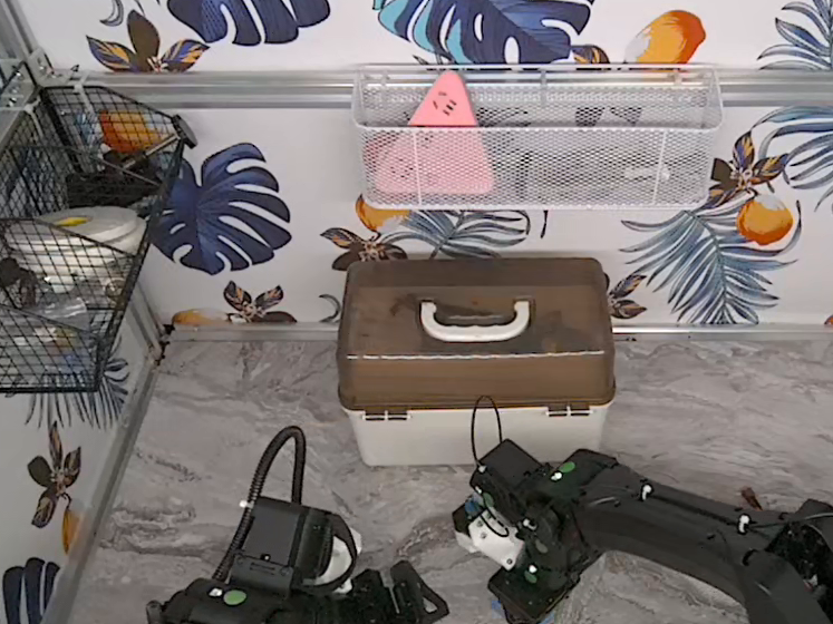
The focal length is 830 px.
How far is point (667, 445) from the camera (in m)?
1.10
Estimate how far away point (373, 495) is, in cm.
105.9
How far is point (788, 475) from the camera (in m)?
1.08
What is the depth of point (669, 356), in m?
1.22
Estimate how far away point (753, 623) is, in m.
0.56
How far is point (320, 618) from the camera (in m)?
0.70
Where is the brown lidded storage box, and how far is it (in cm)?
(420, 379), 97.2 cm
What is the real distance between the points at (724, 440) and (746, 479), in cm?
6.4
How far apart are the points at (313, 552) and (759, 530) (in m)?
0.35
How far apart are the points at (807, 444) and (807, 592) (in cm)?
55.4
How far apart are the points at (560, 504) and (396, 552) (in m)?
0.36
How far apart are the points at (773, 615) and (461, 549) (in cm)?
43.7
